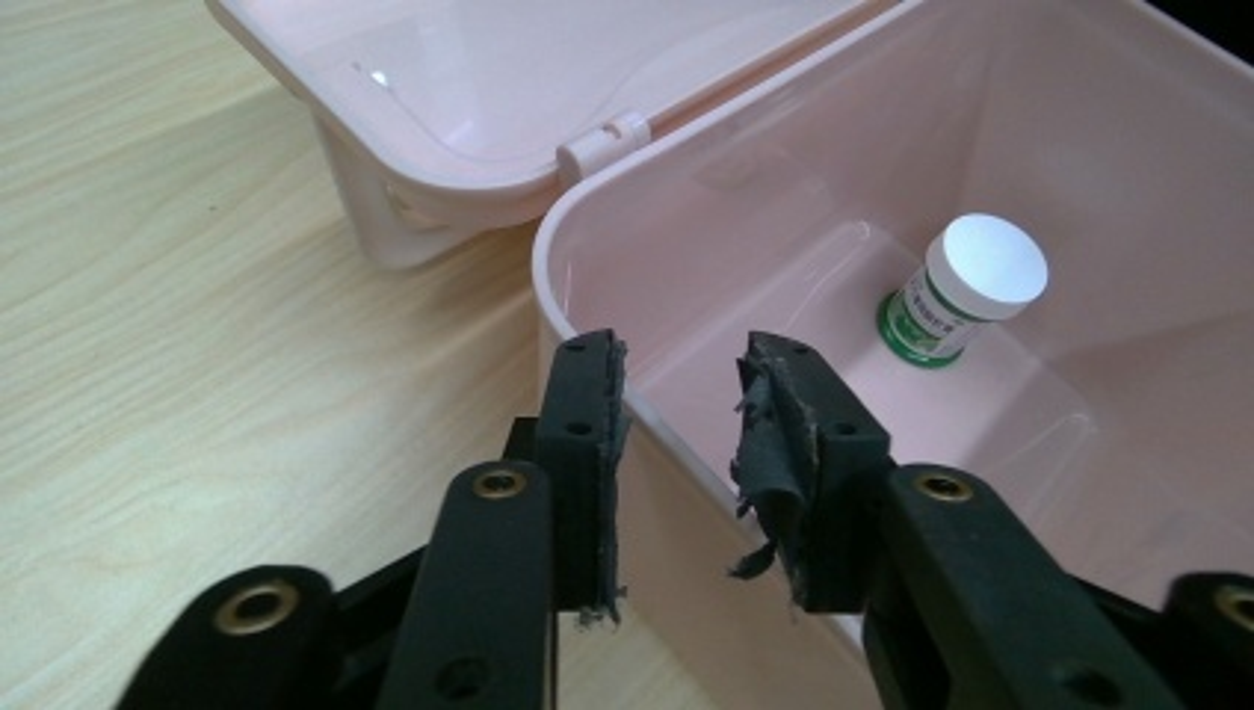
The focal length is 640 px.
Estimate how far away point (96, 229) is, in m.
0.250
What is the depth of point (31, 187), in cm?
25.5
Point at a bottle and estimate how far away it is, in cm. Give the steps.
Pixel: (980, 276)
Endpoints: (928, 252), (985, 324)
Size in pixels = √((985 - 928)² + (324 - 252)²) = 92 px
True size ≈ 3.3 cm
Distance from the camera = focal length × true size / size in pixels = 640 × 3.3 / 92 = 23.0 cm
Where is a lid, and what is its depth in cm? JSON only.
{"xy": [462, 84], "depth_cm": 18.8}
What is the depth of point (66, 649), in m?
0.186
